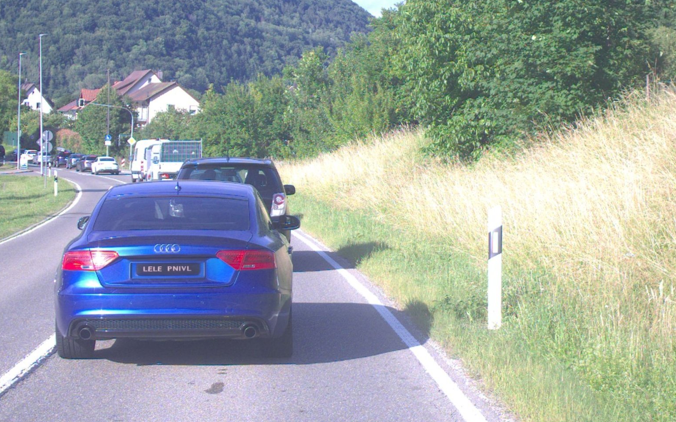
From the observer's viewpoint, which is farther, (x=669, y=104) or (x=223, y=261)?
(x=669, y=104)

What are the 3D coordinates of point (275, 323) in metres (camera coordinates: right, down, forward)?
(-0.45, 0.80, 10.79)

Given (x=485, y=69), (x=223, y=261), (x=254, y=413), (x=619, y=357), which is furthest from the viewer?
(x=485, y=69)

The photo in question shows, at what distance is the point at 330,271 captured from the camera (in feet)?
69.7

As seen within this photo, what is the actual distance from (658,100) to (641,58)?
24.8 ft

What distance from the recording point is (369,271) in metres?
21.3

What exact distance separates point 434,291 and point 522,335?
4284mm

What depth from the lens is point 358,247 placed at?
82.8ft

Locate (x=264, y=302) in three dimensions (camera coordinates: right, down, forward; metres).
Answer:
(-0.52, 0.65, 10.75)

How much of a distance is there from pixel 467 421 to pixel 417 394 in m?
1.01

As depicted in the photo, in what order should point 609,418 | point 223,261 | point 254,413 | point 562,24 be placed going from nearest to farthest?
point 609,418 → point 254,413 → point 223,261 → point 562,24

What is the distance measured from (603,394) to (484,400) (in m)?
1.06

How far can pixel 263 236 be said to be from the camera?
36.4ft

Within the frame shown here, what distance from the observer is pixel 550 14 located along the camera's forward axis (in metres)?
33.8

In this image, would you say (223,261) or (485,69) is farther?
(485,69)

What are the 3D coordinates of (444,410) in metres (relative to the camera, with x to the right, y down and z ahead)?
(0.67, 1.25, 9.50)

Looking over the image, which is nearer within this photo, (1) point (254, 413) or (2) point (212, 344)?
(1) point (254, 413)

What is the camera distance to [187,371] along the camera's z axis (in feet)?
36.9

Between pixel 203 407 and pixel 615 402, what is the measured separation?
2.56 metres

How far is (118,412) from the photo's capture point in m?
9.35

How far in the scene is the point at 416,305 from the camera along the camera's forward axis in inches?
624

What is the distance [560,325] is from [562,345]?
50 cm

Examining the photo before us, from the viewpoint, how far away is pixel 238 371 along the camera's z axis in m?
11.2
